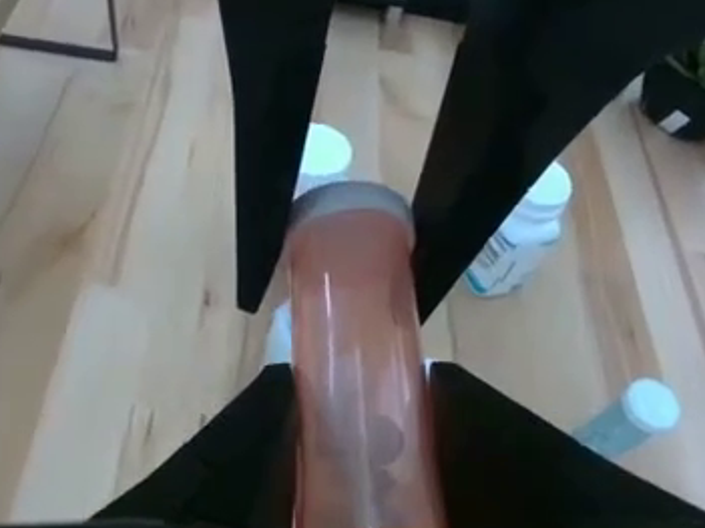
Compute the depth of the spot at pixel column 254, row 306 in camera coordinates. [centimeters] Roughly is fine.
It's roughly 12 centimeters from the lens.

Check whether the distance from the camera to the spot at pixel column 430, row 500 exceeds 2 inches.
Yes

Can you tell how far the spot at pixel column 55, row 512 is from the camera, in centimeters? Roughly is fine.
Looks like 29 centimeters.

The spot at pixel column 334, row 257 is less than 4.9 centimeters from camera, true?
No

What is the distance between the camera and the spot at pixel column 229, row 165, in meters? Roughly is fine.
That's 0.44 meters.

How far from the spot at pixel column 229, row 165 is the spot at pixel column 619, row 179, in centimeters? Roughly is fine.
Looks like 30 centimeters.

